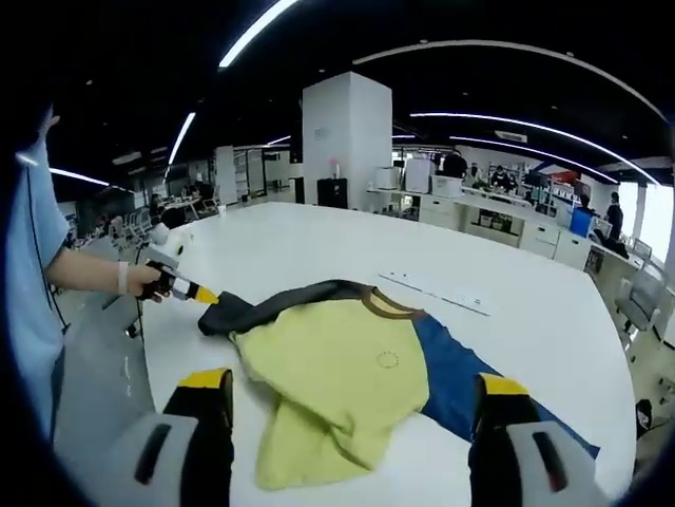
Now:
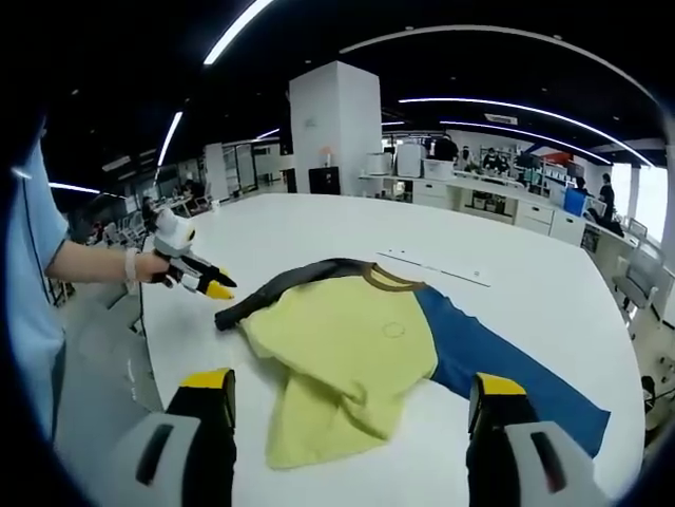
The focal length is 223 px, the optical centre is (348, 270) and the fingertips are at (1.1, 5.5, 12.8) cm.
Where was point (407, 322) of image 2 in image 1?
[402, 352]
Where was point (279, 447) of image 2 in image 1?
[268, 469]
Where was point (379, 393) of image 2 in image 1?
[367, 425]
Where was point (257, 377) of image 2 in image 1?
[250, 398]
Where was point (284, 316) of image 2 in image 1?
[279, 338]
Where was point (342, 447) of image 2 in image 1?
[328, 474]
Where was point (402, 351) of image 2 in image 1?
[394, 382]
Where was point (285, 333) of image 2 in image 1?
[279, 357]
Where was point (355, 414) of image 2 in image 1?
[343, 444]
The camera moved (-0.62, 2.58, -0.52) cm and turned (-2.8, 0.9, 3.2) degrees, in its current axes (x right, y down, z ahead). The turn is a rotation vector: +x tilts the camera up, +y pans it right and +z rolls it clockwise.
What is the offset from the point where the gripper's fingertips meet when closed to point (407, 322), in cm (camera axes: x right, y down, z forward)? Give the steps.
Same point in image 1: (402, 352)
Lens distortion: too large to triangulate
Depth by eye ≈ 33.8 cm
Right of the camera ≈ 9.3 cm
Down from the camera ≈ 8.3 cm
Offset = (right, down, depth) − fingertips = (9.3, 8.3, 33.8) − (1.1, 5.5, 12.8) = (8.2, 2.8, 21.0) cm
If I closed now, would that point be between the fingertips? no
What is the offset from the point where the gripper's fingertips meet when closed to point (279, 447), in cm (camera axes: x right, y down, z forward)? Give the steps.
Same point in image 1: (268, 469)
Lens distortion: too large to triangulate
Depth by eye ≈ 16.9 cm
Right of the camera ≈ -7.2 cm
Down from the camera ≈ 18.4 cm
Offset = (right, down, depth) − fingertips = (-7.2, 18.4, 16.9) − (1.1, 5.5, 12.8) = (-8.3, 12.9, 4.1) cm
If I closed now, would that point be between the fingertips? no
